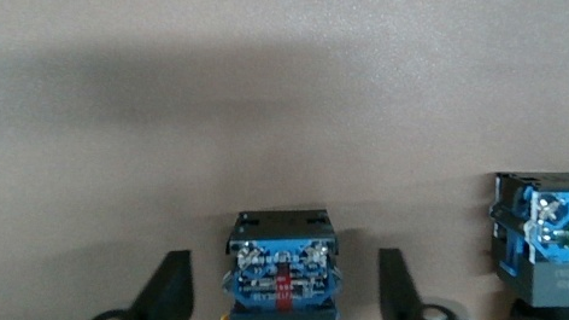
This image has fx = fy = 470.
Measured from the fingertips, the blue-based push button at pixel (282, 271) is 0.8in away.
